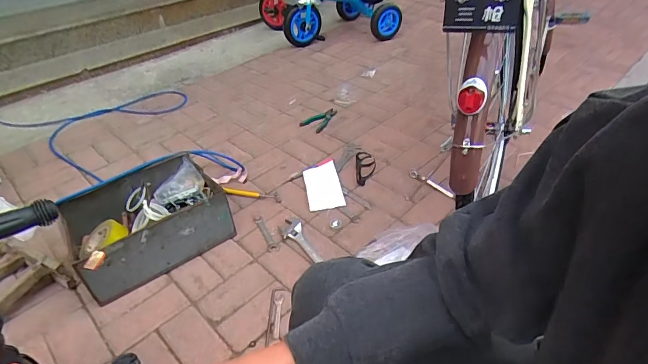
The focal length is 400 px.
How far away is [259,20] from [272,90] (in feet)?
2.08

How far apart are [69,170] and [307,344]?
136.2 centimetres

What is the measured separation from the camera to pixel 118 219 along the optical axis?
114.6cm

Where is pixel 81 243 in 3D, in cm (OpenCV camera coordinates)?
(-67.0, 16.9, 111.2)

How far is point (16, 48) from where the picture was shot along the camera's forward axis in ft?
5.84

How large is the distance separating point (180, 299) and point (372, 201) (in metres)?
0.63

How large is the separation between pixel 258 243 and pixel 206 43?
129.7 centimetres

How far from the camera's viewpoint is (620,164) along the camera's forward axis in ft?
0.68

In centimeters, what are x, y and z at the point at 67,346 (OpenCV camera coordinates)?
(-58.9, 37.7, 92.2)

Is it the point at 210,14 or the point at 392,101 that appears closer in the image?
the point at 392,101

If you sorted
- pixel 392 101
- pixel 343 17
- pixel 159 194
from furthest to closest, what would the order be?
pixel 343 17
pixel 392 101
pixel 159 194

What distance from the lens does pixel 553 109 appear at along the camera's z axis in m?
1.67

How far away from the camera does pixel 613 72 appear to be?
72.79 inches

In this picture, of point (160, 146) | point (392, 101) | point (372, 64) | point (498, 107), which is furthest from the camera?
point (372, 64)

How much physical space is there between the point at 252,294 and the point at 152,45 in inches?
61.85

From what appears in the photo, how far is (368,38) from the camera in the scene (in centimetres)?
219.2

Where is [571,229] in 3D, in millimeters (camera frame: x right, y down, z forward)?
(149, 29, 239)

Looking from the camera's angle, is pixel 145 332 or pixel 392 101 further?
pixel 392 101

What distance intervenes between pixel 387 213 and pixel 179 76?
1.25 metres

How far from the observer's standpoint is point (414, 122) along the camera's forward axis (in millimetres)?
1605

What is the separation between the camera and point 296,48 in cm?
209.9

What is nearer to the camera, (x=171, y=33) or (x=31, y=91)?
(x=31, y=91)

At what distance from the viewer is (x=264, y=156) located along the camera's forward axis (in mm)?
1463
